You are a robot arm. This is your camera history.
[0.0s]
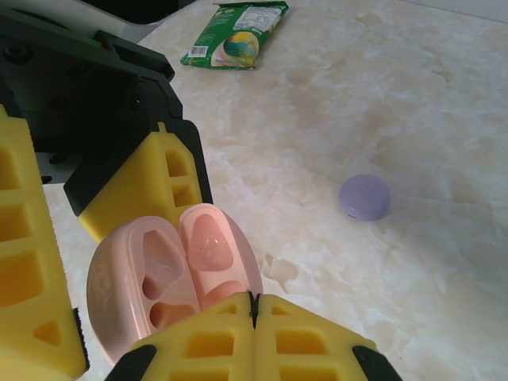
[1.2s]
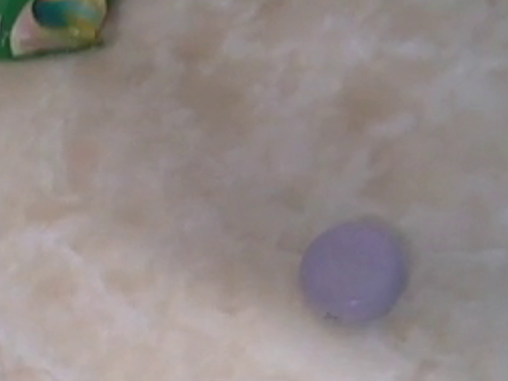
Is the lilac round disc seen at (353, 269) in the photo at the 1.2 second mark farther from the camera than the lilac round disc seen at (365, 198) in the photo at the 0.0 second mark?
Yes.

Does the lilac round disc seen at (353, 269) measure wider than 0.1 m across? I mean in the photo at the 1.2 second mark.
No.

